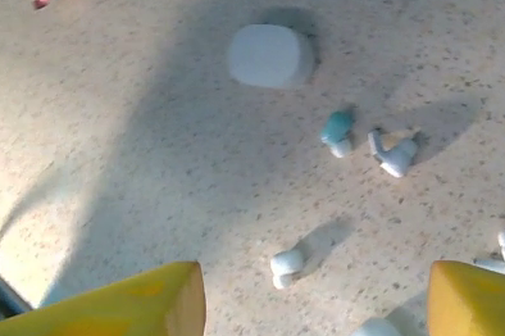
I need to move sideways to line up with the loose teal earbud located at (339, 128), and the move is 1.6 centimeters to the right.
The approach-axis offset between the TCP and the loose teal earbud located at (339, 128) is 19.5 centimeters.
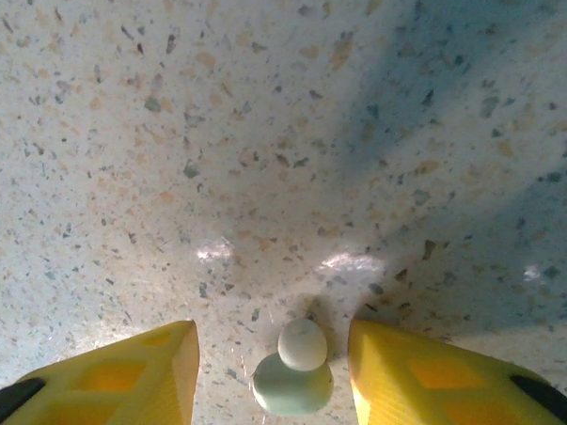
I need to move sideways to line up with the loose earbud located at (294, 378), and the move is 0.5 centimeters to the right.
